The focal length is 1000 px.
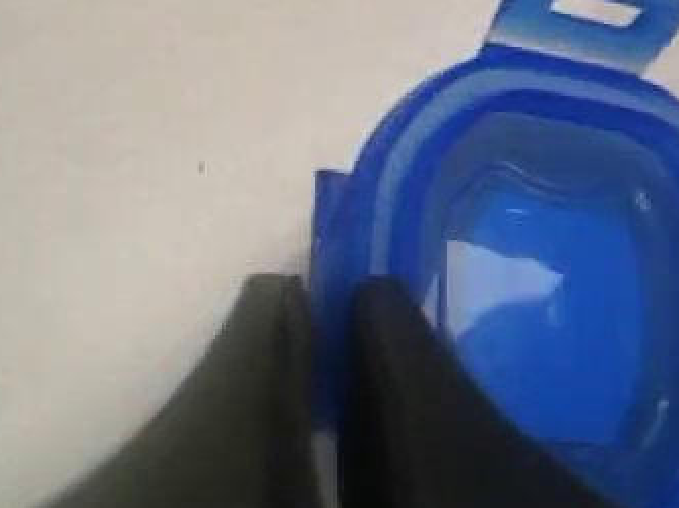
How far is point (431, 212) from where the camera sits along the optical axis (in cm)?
16.6

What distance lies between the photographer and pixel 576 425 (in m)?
0.17

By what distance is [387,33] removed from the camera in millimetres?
182

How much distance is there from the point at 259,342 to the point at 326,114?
0.08 m

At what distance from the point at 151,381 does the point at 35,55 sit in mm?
61

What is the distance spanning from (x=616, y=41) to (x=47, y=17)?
0.343 feet

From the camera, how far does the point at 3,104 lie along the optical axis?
174mm

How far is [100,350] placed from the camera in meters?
0.17

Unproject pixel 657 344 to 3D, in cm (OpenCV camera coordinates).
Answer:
(5.4, 1.5, 17.4)

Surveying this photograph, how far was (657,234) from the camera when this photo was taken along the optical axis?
175 millimetres

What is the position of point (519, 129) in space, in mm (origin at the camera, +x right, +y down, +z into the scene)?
(31, -21, 169)

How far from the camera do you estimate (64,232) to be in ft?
0.56

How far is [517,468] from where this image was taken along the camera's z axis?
8.1 centimetres

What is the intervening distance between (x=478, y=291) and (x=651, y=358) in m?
0.03

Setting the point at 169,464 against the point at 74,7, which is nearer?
the point at 169,464

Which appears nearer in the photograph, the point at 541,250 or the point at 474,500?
the point at 474,500

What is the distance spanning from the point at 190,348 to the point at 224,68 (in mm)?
50

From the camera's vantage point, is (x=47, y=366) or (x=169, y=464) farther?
(x=47, y=366)

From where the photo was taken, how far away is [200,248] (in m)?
0.17

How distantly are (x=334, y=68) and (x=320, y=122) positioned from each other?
0.035ft

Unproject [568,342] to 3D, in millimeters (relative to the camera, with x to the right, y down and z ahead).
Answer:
(39, 15, 173)
